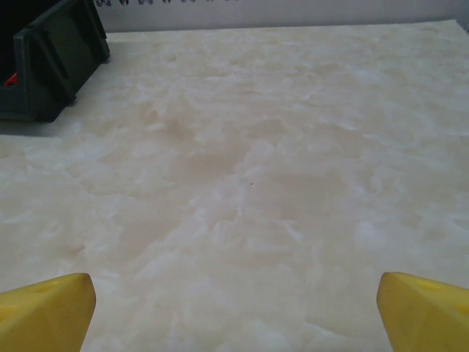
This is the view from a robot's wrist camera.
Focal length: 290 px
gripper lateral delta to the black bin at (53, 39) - 16.8 cm to the left
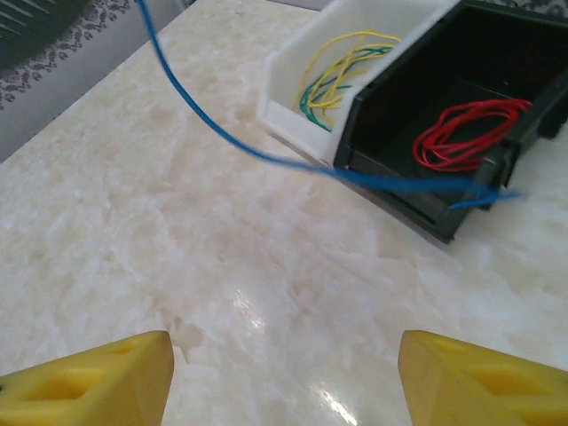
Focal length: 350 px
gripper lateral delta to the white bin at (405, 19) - 12.3 cm to the right
